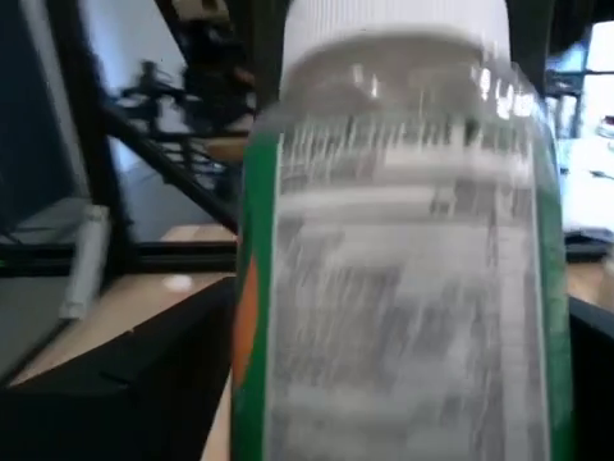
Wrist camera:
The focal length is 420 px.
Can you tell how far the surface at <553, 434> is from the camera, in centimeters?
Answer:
About 6 cm from the camera.
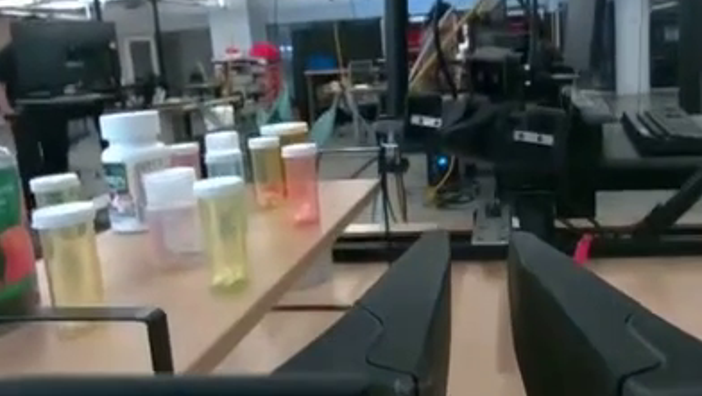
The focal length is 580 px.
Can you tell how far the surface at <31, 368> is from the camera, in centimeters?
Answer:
About 28 cm from the camera.
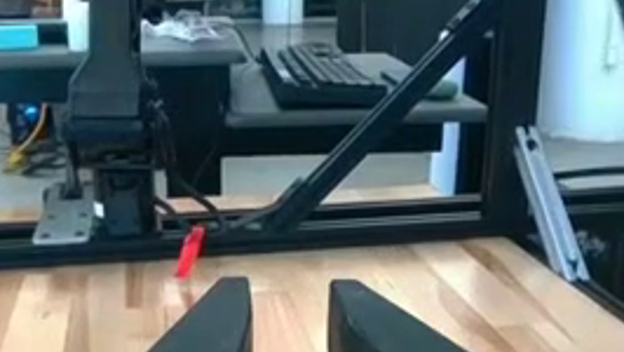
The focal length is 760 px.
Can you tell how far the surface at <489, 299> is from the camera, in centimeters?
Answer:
About 62 cm from the camera.
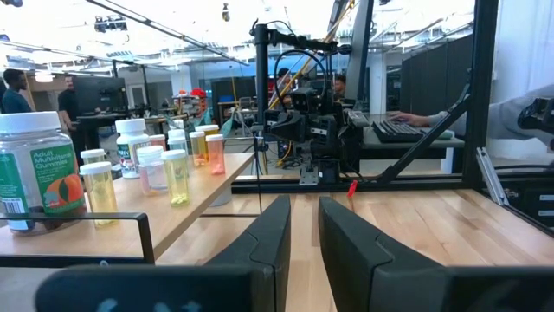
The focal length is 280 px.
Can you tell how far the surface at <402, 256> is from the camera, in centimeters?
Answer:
About 6 cm from the camera.
